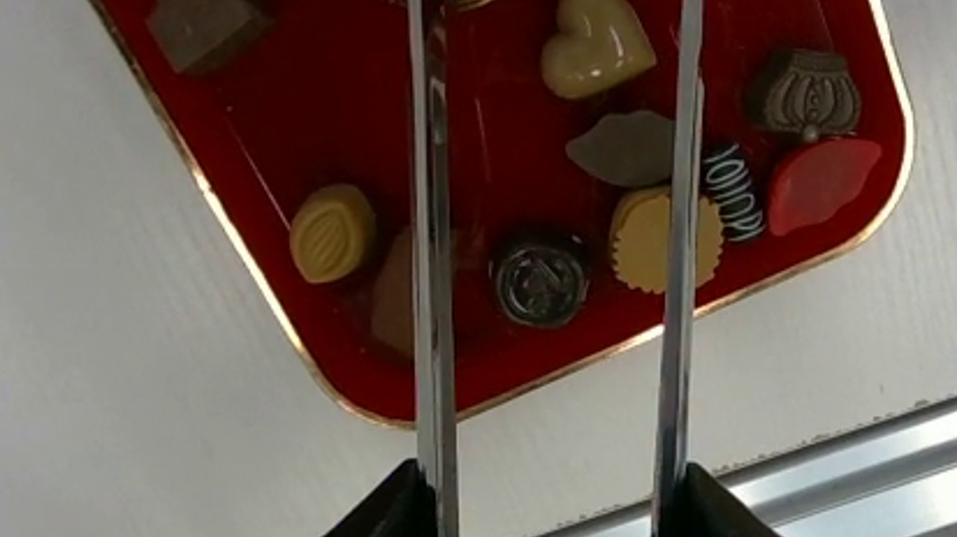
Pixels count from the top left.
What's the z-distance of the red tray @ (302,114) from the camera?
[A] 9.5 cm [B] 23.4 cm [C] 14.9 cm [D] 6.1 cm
[B]
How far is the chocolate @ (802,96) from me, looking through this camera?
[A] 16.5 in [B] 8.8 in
[B]
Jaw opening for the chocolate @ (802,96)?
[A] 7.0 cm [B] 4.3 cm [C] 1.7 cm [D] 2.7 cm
[D]
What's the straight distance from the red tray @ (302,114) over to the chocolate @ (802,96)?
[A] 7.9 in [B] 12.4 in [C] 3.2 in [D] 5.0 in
[D]
